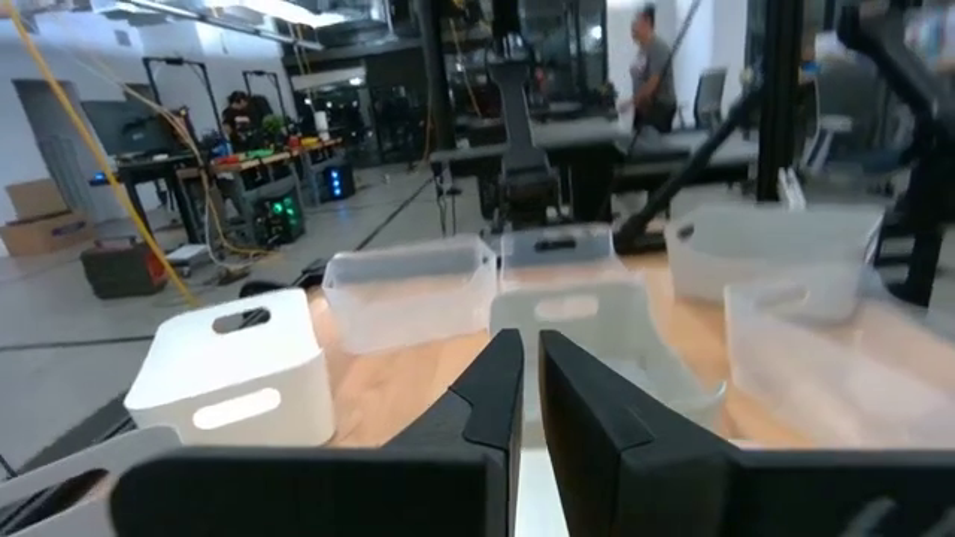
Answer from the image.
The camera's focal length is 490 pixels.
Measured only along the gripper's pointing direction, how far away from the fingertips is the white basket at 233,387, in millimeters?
183 mm more.
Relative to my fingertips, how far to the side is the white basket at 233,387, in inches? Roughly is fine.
7 in to the left to line up with the white basket at 233,387.
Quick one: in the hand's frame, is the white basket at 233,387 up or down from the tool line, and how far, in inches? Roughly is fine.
The gripper's vertical error to the white basket at 233,387, expressed in its own frame, is 5 in down.
